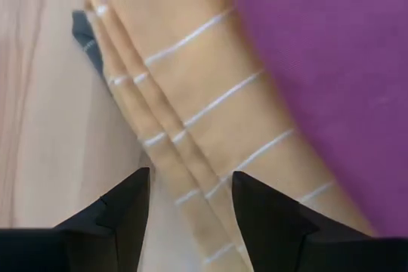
Query: In the direction the gripper is pointing, how far off is the tan striped towel @ <190, 98>? In cm, please. No need to be exact. Reply in plain English.
Result: The approach-axis offset between the TCP and the tan striped towel @ <190, 98> is 3cm.
Query: image from the wrist: is it up or down to get on the tan striped towel @ <190, 98>
Reply in plain English.
Result: To point right at the tan striped towel @ <190, 98>, the image-frame shift for the gripper is up.
